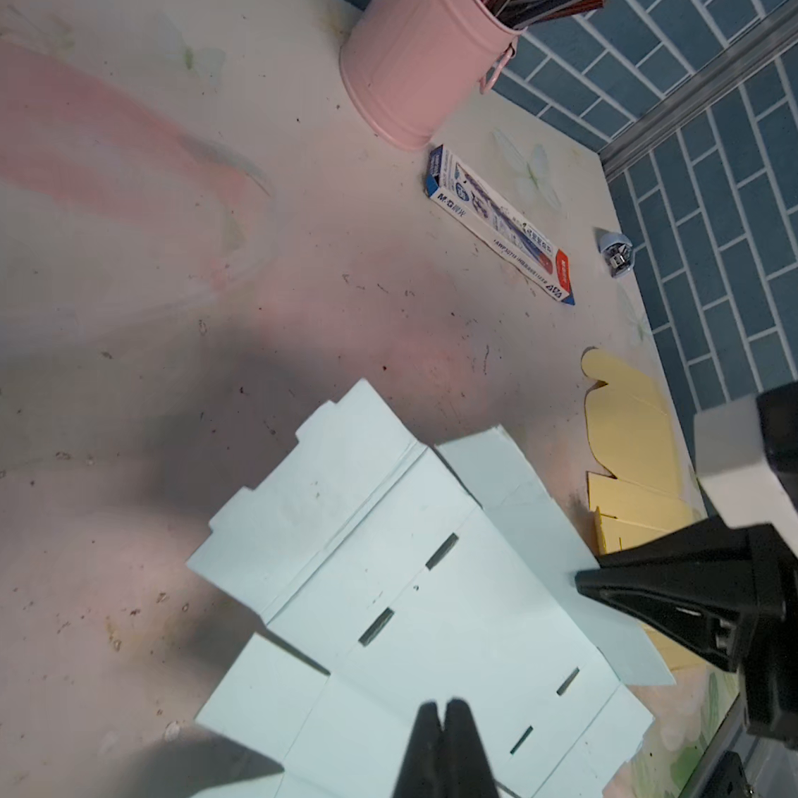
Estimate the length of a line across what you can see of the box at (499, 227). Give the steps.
True size ≈ 19.2 cm
Edge pixels: (428, 164), (571, 291)
Size in the image = √((571 - 428)² + (291 - 164)²) = 191 px
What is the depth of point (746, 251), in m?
0.66
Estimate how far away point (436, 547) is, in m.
0.23
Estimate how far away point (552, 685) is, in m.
0.28
